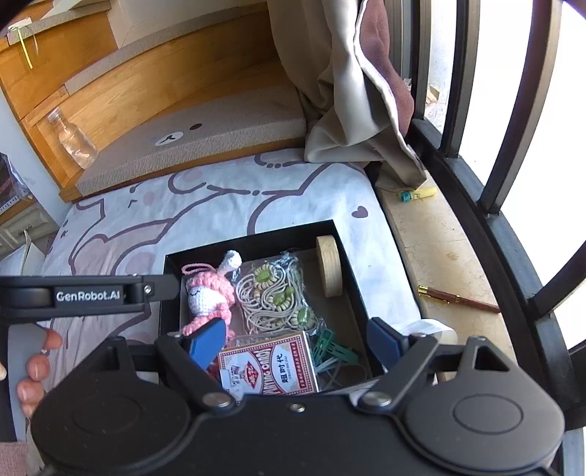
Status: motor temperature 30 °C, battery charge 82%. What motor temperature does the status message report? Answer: 30 °C
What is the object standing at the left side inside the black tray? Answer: A pink crocheted doll
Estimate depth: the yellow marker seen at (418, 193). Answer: Around 45.5 centimeters.
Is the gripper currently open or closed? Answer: The gripper is open.
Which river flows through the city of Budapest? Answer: The Danube
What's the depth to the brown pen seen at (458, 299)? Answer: 33.5 centimeters.
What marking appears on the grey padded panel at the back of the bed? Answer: A cartoon-like eye
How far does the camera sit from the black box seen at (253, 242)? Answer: 29.8 centimeters.
